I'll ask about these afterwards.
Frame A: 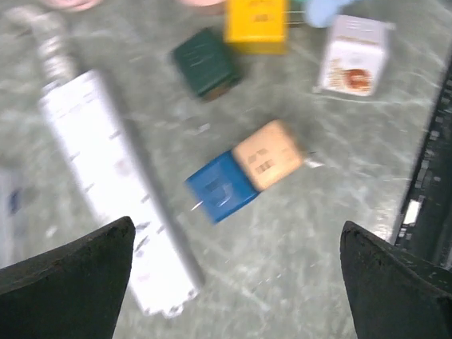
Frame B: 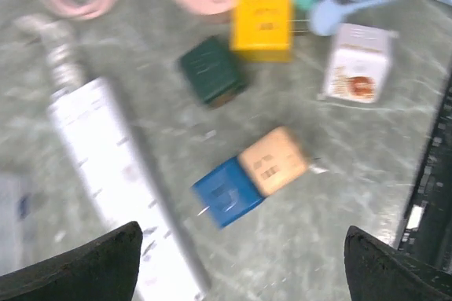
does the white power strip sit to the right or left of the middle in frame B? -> left
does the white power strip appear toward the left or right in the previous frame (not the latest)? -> left
